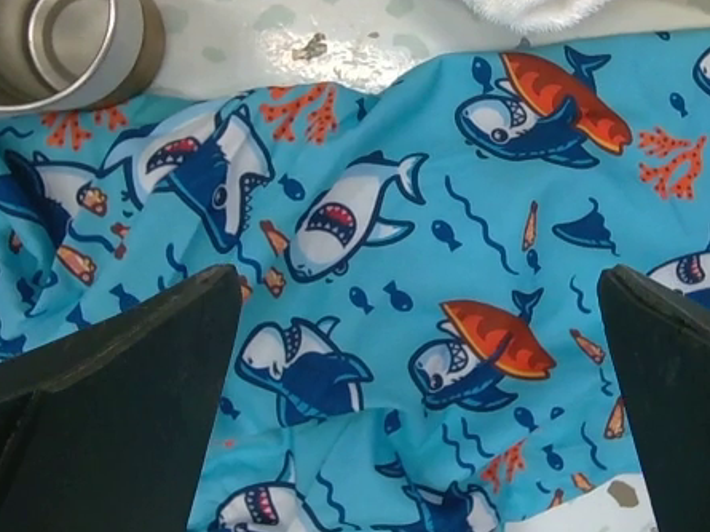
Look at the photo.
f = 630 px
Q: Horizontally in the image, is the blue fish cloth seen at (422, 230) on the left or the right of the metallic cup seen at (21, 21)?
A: Right
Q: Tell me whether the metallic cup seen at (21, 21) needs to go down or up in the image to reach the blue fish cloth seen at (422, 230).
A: Down
